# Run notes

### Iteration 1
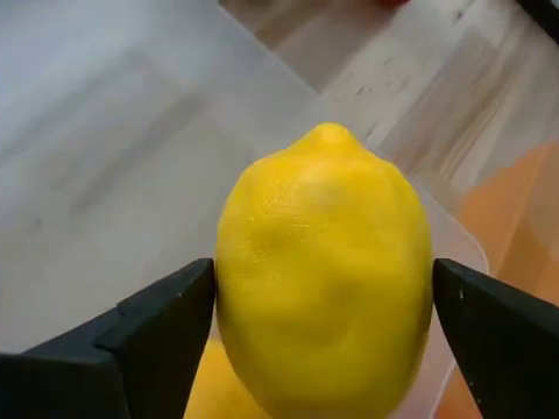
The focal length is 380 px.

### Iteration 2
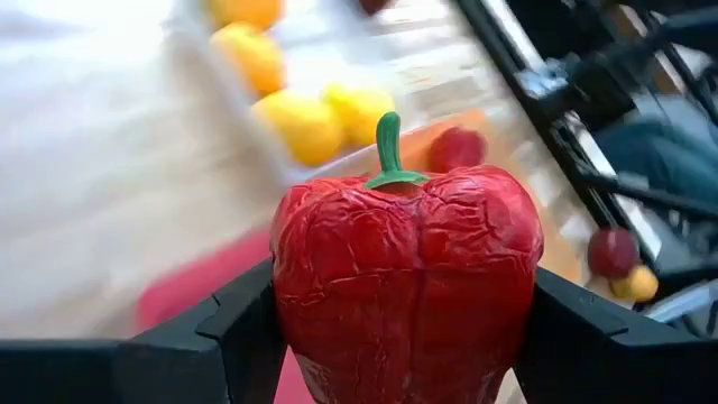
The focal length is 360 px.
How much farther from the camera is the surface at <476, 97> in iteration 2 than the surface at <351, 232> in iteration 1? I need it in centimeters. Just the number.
52
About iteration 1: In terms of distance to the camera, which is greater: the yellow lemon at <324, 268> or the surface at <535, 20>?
surface at <535, 20>
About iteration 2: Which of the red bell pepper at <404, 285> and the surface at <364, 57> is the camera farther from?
surface at <364, 57>
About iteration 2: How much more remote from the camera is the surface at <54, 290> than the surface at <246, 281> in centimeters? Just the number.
17
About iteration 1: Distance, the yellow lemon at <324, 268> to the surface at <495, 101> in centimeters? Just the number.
32
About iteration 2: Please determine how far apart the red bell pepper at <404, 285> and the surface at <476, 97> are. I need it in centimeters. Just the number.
60
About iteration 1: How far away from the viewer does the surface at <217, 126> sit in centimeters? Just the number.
23
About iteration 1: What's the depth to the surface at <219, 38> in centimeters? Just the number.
25
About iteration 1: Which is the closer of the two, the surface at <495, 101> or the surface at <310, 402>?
surface at <310, 402>
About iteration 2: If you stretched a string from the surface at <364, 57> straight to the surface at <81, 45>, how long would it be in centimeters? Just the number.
32
